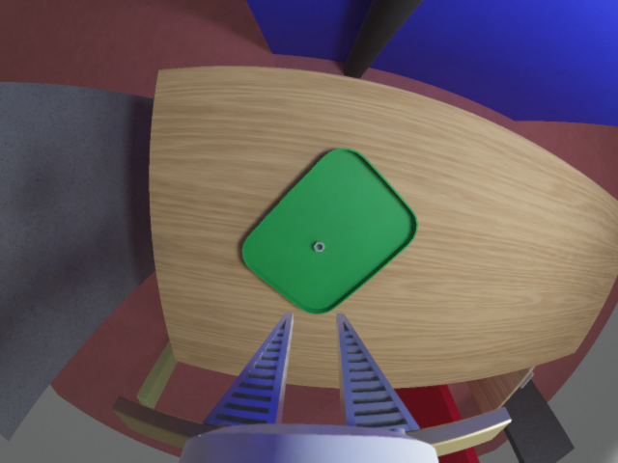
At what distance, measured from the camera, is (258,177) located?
1.003ft

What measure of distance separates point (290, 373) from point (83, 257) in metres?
0.51

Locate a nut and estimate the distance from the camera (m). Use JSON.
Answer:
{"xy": [319, 249], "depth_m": 0.329}

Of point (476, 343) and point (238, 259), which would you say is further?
point (476, 343)

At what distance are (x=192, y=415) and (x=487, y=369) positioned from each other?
262.5cm

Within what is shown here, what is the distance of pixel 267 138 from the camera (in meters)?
0.29

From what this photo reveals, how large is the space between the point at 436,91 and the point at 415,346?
3.615 ft

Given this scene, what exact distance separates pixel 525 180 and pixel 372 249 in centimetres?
28.4

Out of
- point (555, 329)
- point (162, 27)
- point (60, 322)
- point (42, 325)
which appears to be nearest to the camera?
point (42, 325)

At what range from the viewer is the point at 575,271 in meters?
0.35

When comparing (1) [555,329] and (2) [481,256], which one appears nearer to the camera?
(2) [481,256]

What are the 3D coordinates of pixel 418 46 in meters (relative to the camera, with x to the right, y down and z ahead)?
(0.349, -0.589, 0.603)

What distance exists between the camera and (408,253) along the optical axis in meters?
0.34

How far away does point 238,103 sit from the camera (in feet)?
0.90

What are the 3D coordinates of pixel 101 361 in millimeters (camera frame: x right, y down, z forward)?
(-2080, 1304, 1698)

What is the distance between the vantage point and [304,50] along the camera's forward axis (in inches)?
33.22

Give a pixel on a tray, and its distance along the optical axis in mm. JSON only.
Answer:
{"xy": [335, 218], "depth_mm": 319}

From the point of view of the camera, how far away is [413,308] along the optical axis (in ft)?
1.22

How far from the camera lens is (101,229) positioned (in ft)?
1.51
